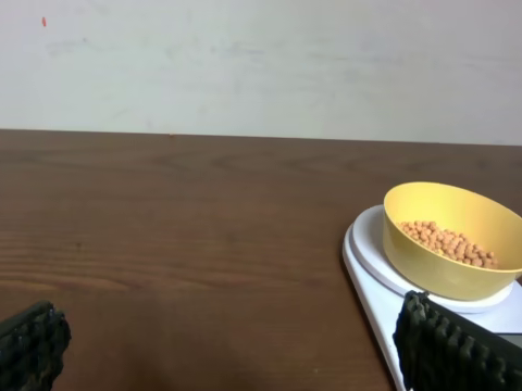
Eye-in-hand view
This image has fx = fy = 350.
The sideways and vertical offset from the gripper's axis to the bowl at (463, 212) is 22.0 cm to the right and 8.9 cm down.
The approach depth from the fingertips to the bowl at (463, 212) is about 22.4 cm.
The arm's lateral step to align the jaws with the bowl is 22.0 cm to the right.
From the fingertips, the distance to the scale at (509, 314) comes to 30.5 cm.
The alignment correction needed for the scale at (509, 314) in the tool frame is 22.8 cm to the right and 14.2 cm down.
